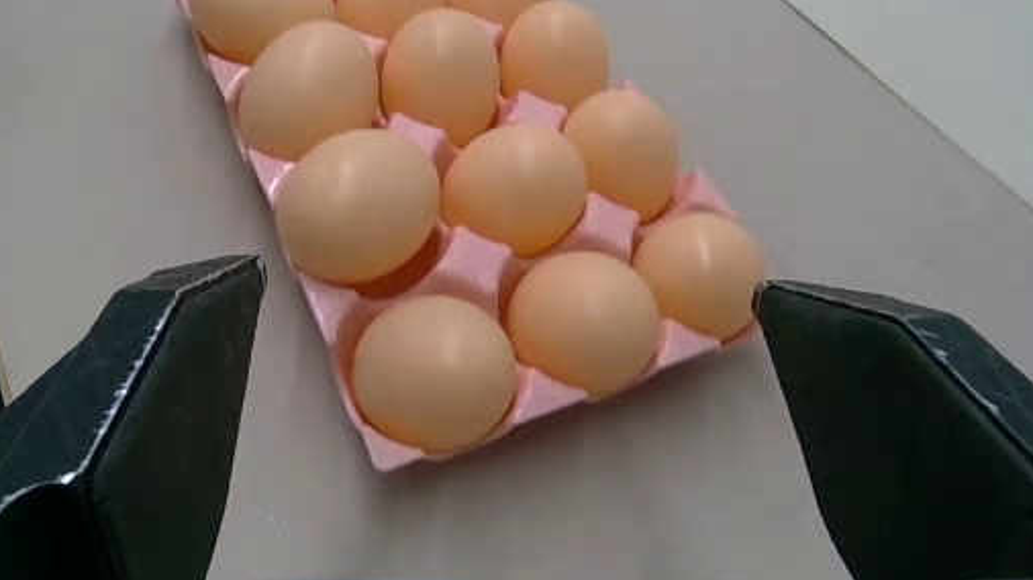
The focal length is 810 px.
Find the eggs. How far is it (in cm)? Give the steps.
Position in the image: (441, 76)
Opposite edges: (388, 45), (499, 96)
Size in pixels = √((499 − 388)² + (96 − 45)²) = 122 px
Real size ≈ 4.0 cm
Distance from the camera = focal length × real size ÷ size in pixels = 810 × 4.0 ÷ 122 = 26.6 cm
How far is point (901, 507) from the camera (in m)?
0.07
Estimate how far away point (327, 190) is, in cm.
20.8
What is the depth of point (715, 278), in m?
0.23
